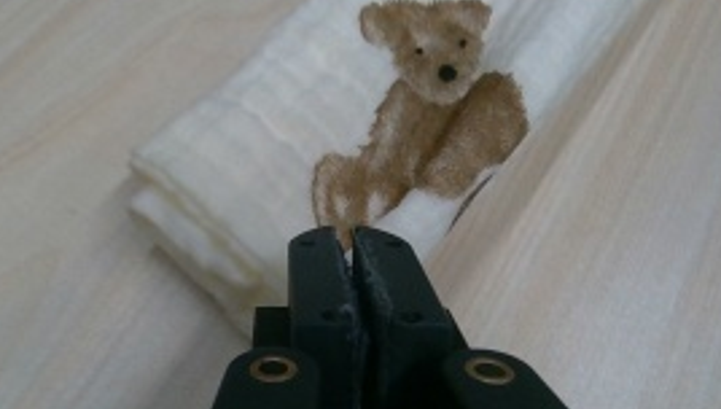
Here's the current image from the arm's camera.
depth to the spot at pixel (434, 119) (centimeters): 14.4
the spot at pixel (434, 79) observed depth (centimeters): 15.0
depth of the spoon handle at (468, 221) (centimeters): Not visible.
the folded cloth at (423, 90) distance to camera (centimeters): 14.9
